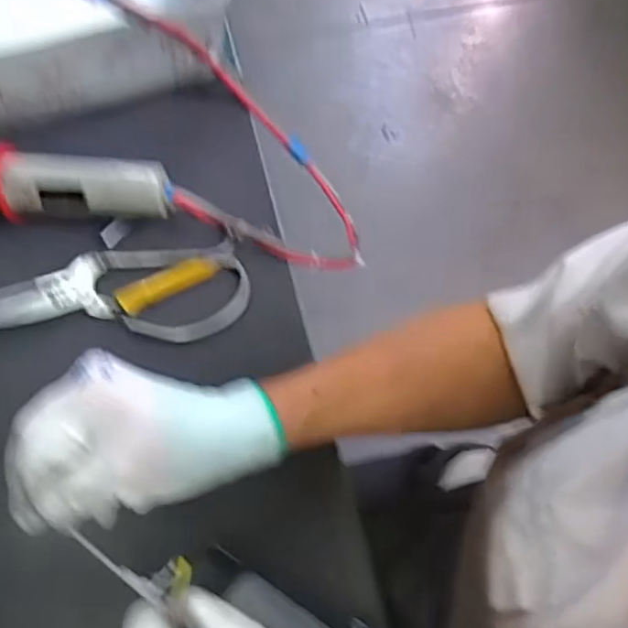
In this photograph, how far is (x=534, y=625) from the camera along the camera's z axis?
218 mm

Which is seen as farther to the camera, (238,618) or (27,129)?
(27,129)

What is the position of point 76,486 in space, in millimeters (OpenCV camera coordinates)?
(-120, 88, 301)

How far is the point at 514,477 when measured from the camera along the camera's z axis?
0.778 ft

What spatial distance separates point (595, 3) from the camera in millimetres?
1770

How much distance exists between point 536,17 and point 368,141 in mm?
555

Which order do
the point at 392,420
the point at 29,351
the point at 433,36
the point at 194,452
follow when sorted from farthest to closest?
the point at 433,36 → the point at 29,351 → the point at 392,420 → the point at 194,452

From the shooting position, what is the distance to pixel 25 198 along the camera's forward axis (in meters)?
0.425

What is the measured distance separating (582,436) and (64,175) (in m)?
0.355

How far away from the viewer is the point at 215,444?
319mm

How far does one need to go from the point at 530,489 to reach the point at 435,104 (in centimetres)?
145.0

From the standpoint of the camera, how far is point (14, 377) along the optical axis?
1.338 ft

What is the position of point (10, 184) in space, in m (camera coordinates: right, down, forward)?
(-0.199, -0.080, 0.423)

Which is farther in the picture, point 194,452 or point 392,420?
point 392,420

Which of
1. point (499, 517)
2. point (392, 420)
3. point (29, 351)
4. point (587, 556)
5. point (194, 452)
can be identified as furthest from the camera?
point (29, 351)

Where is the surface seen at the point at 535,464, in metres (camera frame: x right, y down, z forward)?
(0.082, 0.057, 0.231)

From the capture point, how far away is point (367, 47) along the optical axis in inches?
63.02

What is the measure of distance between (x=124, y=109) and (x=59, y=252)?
12.3cm

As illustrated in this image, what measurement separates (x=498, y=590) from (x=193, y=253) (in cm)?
30.2

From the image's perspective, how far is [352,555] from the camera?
37.5 centimetres

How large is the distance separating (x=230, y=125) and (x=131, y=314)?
0.181m

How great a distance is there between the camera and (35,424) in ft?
1.025
